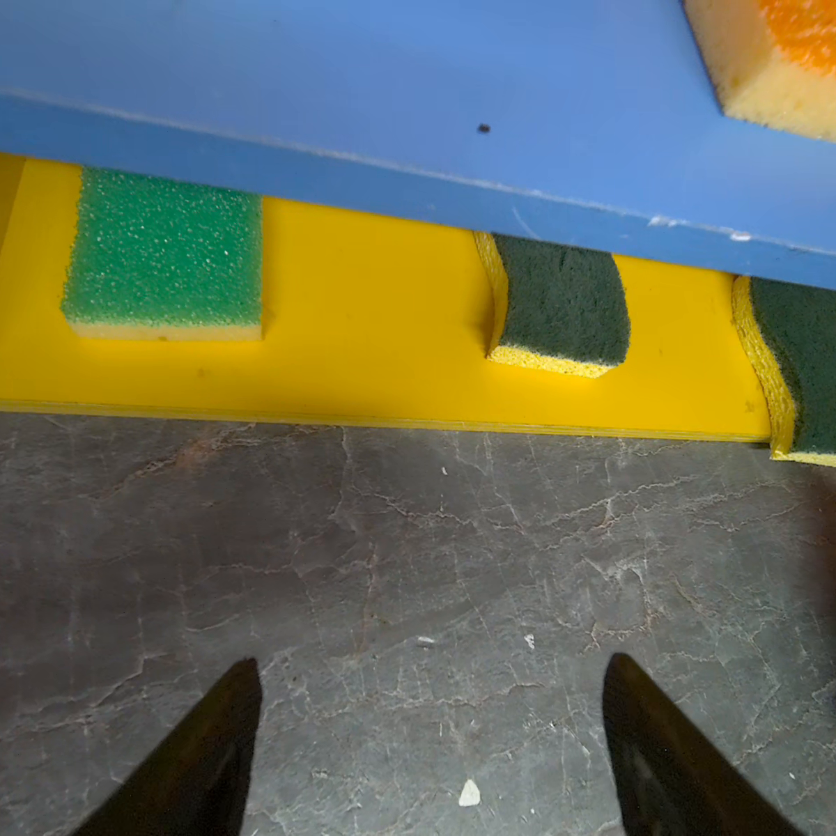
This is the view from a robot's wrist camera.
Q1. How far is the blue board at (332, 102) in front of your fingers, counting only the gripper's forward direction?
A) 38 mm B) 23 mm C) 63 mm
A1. A

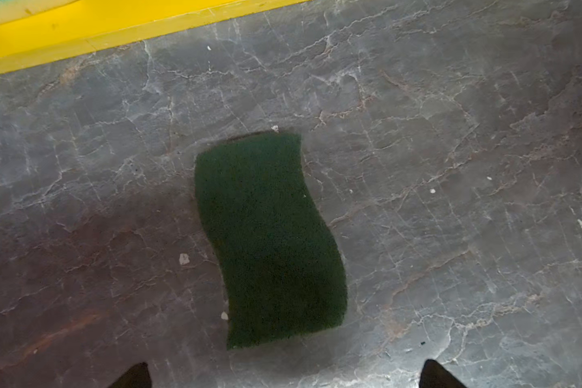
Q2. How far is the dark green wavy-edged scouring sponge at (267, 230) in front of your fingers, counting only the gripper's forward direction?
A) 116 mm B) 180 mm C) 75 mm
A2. C

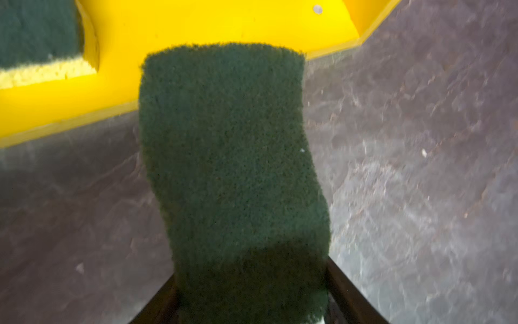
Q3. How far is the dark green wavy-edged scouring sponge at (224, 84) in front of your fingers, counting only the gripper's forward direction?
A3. 14 mm

